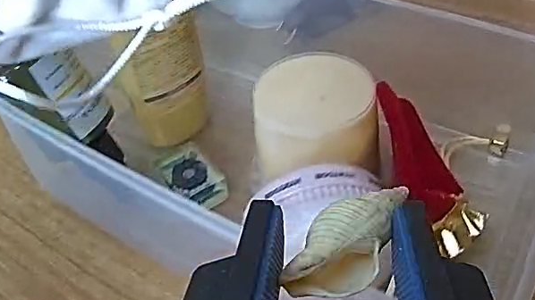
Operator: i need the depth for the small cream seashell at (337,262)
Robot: The estimated depth of the small cream seashell at (337,262) from the camera is 113 mm.
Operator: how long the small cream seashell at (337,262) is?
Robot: In the real world, the longest dimension of the small cream seashell at (337,262) is about 27 mm.
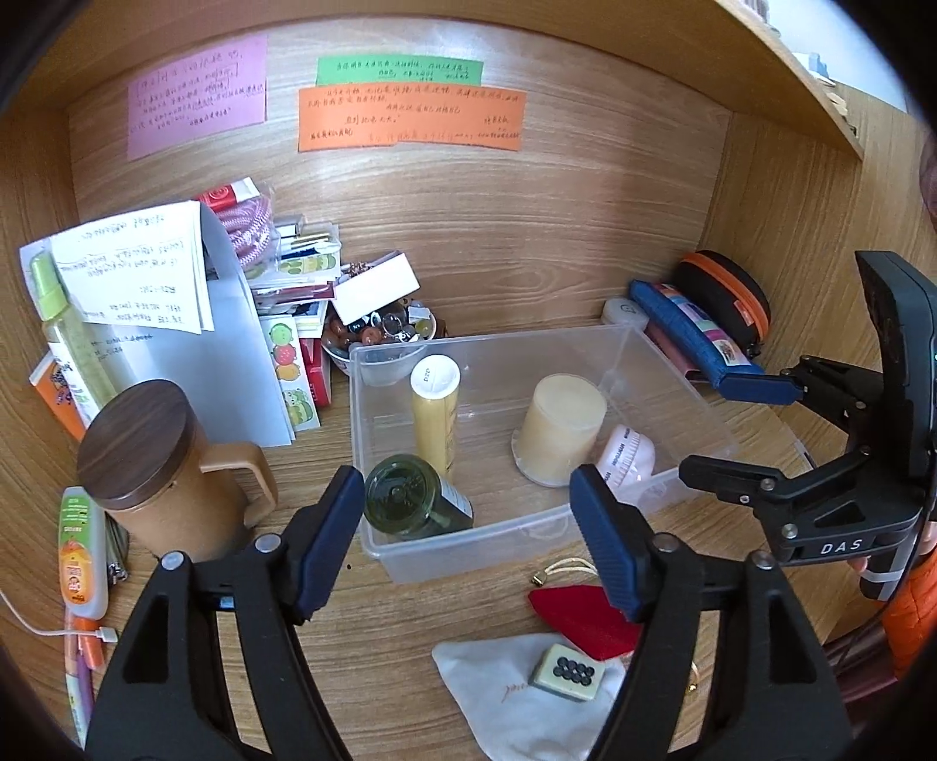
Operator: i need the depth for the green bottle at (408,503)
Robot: The estimated depth of the green bottle at (408,503) from the camera is 155 mm.
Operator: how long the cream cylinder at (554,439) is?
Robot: In the real world, the longest dimension of the cream cylinder at (554,439) is about 86 mm.
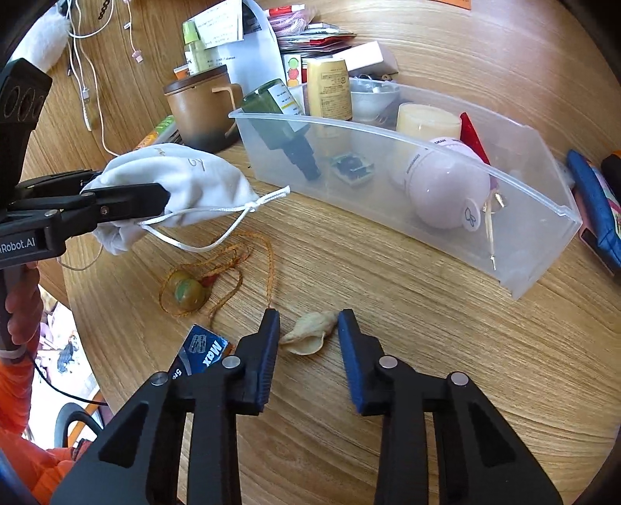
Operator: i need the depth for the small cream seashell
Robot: The estimated depth of the small cream seashell from the camera is 115 mm.
